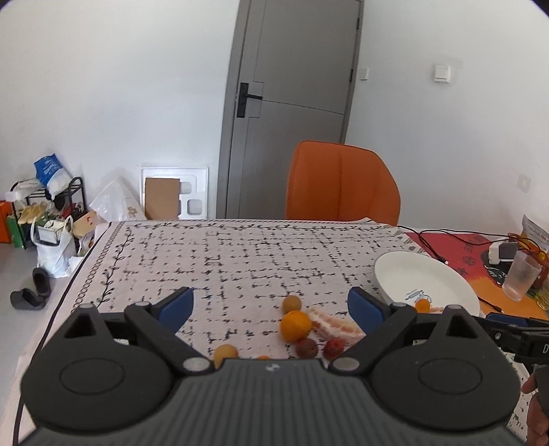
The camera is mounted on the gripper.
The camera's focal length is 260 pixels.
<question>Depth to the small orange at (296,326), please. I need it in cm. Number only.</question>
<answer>27.1</answer>
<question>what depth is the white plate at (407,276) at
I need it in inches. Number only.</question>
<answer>16.3</answer>
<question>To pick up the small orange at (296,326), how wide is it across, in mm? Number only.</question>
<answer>36</answer>
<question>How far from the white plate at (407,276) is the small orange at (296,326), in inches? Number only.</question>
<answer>10.4</answer>
